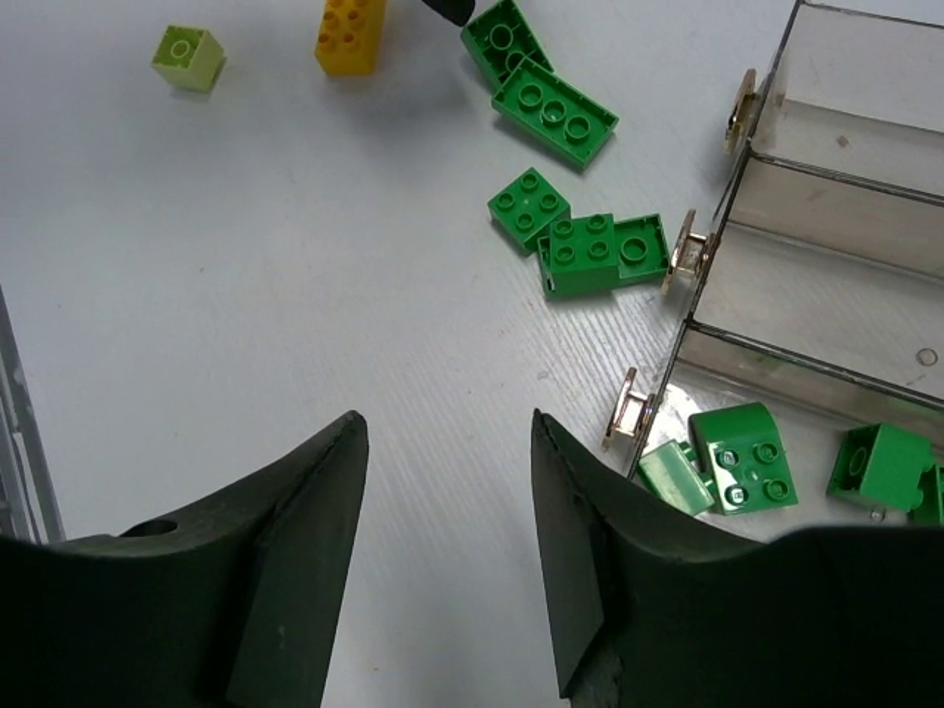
If you swept your eyes down from the top edge of the picture, which of the orange-yellow brick at x=342, y=59 or the glossy studded green brick at x=525, y=207 would you come to first?
The orange-yellow brick
If you had to nudge the green lego at x=188, y=59 out of the gripper's reach, which direction, right or left, in the camera frame would you nudge it?
Left
Which one, the green lego at x=188, y=59 or the orange-yellow brick at x=342, y=59, is not the rightmost of the two?
The green lego
In the camera's image, would moving the orange-yellow brick at x=342, y=59 straight to the left head it toward the glossy studded green brick at x=525, y=207?
No
